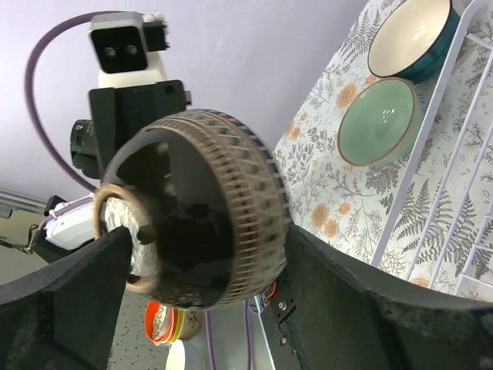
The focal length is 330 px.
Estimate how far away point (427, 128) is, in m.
0.295
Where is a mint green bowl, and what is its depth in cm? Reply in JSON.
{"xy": [382, 119], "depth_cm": 46.1}
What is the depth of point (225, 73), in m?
0.714
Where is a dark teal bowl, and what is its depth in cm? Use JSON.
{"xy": [414, 38], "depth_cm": 44.1}
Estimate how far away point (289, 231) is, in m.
0.139
